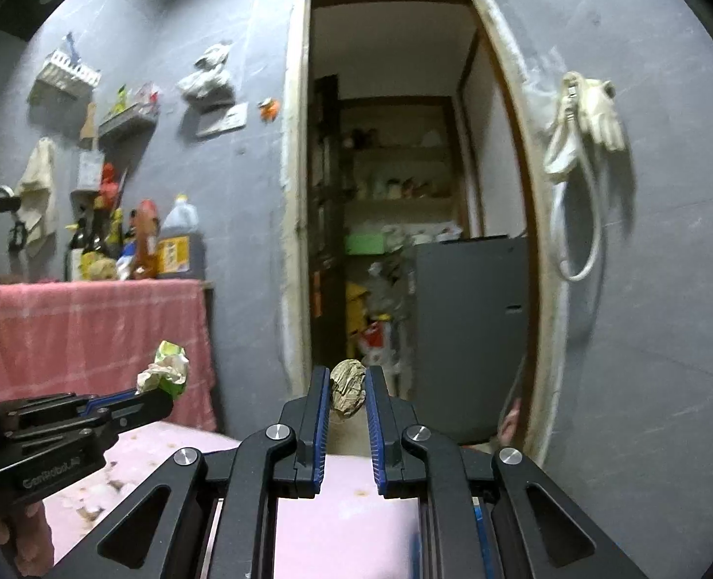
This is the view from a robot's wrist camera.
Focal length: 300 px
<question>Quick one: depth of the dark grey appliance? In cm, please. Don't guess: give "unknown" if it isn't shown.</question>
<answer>108.2</answer>
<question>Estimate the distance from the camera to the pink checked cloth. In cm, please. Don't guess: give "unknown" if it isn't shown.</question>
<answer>37.2</answer>
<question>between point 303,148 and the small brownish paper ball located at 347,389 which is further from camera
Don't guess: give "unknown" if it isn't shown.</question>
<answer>point 303,148</answer>
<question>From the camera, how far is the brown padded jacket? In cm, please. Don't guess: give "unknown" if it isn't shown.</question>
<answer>unknown</answer>
